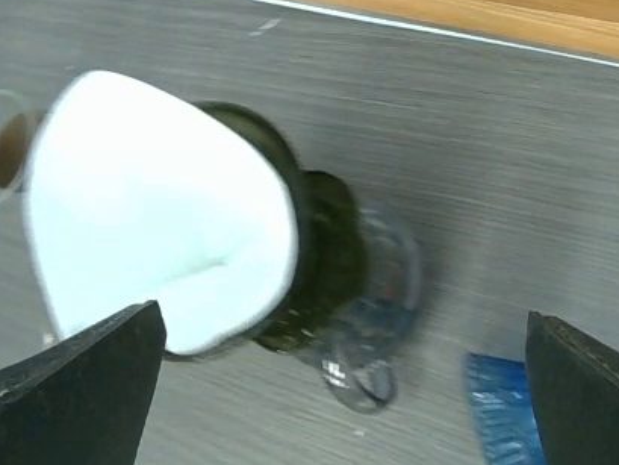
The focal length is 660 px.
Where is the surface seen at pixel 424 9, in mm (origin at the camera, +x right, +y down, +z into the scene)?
(74, -142, 418)

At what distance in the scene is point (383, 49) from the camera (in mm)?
439

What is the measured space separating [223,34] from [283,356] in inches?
9.76

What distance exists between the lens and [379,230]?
1.181 ft

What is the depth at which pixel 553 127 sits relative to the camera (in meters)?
0.378

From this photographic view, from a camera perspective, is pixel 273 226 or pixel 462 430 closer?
pixel 273 226

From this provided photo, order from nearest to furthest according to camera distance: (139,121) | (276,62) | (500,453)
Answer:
(139,121)
(500,453)
(276,62)

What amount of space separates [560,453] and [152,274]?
0.544 feet

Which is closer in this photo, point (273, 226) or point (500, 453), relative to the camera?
point (273, 226)

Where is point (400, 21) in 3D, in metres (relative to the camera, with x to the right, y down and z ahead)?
(0.061, -0.139, 0.433)

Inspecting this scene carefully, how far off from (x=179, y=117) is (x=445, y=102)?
0.707ft

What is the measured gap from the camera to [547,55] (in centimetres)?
38.8

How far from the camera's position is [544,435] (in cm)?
13.0

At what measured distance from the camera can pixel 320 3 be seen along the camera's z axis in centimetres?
46.0

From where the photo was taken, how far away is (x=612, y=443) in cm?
9.7

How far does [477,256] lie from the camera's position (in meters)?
0.383

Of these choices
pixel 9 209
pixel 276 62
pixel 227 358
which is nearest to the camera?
pixel 227 358

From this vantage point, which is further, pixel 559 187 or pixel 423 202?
pixel 423 202

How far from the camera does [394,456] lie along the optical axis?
1.256 feet

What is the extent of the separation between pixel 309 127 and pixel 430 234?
0.117m

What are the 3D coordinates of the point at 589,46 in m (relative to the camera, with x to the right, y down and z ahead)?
(0.160, -0.107, 0.365)

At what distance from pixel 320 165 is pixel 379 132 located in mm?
46

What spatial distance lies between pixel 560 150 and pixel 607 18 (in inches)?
3.08
